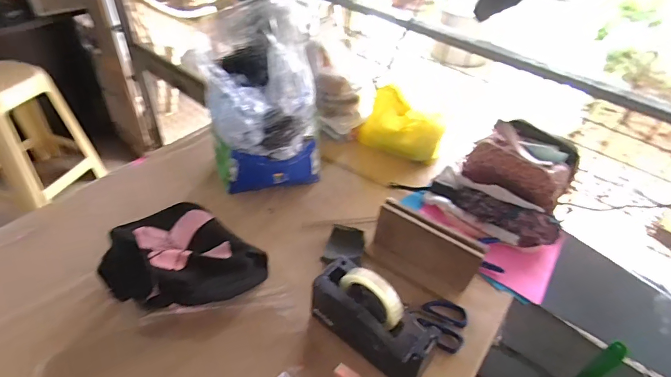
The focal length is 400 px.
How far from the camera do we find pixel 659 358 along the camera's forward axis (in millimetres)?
1026

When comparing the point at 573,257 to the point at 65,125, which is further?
the point at 65,125

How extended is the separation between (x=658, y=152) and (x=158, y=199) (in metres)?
1.073

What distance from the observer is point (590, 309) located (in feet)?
3.542

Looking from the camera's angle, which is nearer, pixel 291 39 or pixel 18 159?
pixel 291 39

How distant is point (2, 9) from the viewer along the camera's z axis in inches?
76.26

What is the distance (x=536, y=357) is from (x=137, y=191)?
1.269 metres

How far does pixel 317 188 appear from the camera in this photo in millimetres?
929

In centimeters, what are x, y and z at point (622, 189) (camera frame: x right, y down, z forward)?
(71.4, 0.2, 98.5)

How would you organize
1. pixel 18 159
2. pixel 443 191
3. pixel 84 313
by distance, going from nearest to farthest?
1. pixel 84 313
2. pixel 443 191
3. pixel 18 159

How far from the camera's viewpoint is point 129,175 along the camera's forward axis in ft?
2.923

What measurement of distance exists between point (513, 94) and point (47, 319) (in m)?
1.048

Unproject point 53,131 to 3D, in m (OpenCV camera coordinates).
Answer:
(-1.682, -0.339, 2.358)

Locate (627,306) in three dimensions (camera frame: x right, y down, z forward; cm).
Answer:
(74.2, 30.0, 100.7)

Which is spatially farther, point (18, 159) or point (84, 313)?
point (18, 159)

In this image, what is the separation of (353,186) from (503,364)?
928mm

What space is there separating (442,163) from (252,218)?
0.600 meters

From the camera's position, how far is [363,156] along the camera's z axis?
107.2 cm

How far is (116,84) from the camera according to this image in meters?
2.300

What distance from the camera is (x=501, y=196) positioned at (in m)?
0.865

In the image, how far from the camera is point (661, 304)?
943 mm

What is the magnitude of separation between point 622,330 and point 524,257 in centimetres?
47.6

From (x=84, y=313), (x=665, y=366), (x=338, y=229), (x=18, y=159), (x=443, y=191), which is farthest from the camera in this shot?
(x=18, y=159)
